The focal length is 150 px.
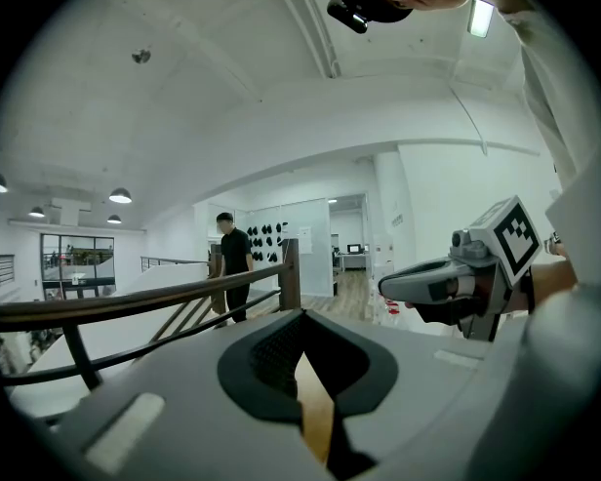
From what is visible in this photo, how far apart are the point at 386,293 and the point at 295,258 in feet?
4.889

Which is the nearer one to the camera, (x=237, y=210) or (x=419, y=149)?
(x=419, y=149)

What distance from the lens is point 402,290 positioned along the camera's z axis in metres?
0.136

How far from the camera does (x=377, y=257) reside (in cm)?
226.9

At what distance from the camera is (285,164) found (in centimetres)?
163.2

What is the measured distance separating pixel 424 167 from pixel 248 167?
2.068m

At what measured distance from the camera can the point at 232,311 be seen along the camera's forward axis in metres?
0.803

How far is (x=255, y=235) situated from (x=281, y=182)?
1.734m

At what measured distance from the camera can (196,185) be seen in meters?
2.316

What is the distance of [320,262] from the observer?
3.571m

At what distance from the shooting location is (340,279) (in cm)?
490.5

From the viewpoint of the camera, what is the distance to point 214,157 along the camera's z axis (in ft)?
7.001

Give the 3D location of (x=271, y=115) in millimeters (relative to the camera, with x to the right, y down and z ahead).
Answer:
(-413, -1789, 1708)

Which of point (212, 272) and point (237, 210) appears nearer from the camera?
point (212, 272)

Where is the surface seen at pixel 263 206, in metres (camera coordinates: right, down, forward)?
(-1.079, -1.011, 4.203)

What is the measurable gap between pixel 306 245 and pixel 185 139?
148.89 inches

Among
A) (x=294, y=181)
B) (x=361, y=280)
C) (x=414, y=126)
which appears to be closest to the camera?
(x=414, y=126)
